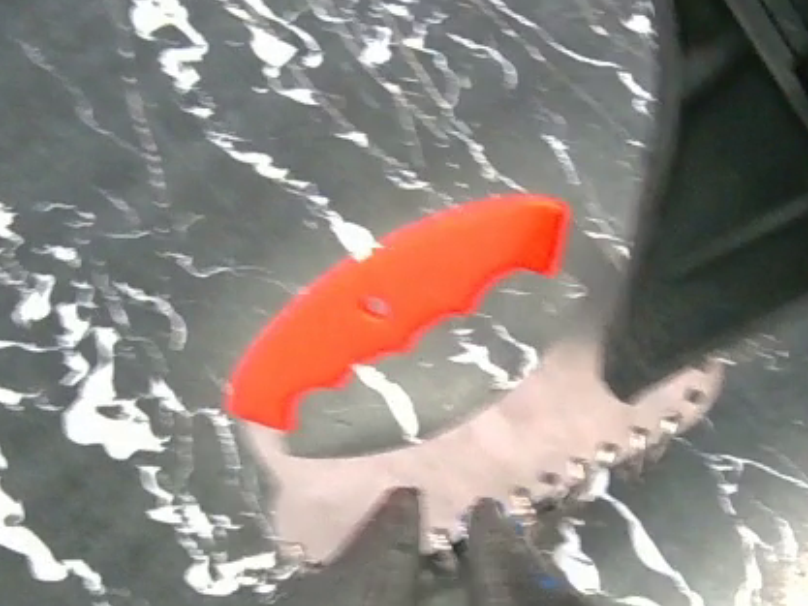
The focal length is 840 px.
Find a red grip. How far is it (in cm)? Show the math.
Position in the image: (357, 316)
Edge pixels: (368, 258), (415, 339)
Span in the image = sqrt((415 - 368)^2 + (339 - 258)^2) = 94 px
Real span: about 2.6 cm
Depth = focal length * real span / span in the image = 840 * 2.6 / 94 = 23.2 cm
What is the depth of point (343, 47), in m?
0.389
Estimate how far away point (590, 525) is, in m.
0.325
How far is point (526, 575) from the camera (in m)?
0.103
